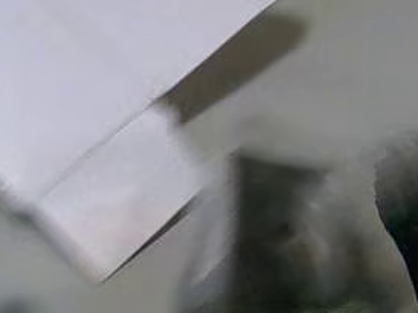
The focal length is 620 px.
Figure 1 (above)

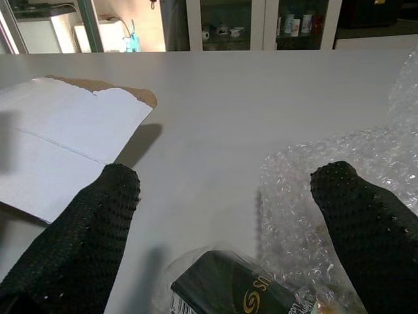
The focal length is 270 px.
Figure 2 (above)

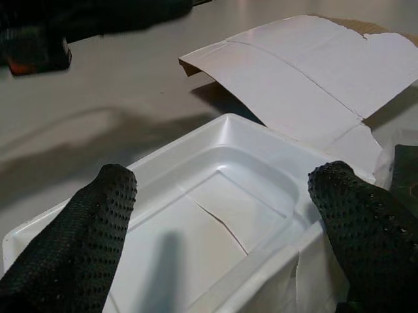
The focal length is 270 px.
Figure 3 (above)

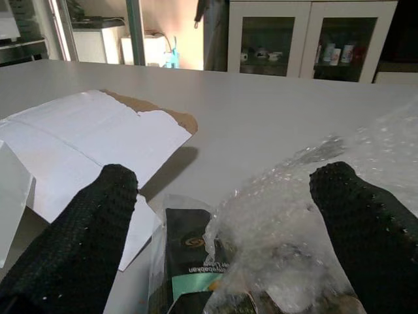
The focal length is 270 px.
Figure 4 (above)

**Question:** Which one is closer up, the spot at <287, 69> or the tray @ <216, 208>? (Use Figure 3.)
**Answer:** tray @ <216, 208>

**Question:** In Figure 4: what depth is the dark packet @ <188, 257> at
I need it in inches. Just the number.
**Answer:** 5.1

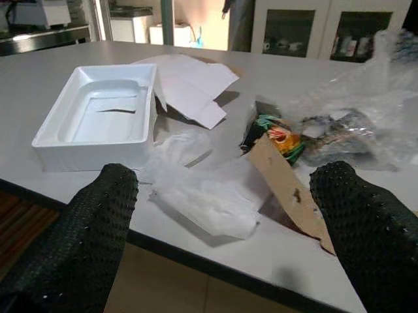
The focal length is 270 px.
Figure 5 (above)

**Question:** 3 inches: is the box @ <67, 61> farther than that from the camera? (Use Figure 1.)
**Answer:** Yep

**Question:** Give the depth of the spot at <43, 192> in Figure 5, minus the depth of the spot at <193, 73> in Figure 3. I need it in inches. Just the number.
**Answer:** -3.1

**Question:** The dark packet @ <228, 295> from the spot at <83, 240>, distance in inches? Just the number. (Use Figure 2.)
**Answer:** 2.3

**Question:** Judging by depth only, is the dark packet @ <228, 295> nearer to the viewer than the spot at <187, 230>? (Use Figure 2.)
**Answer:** Yep

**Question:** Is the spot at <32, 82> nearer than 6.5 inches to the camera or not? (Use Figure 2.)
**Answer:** Nope

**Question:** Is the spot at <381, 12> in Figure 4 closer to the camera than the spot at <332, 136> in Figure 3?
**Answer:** Nope

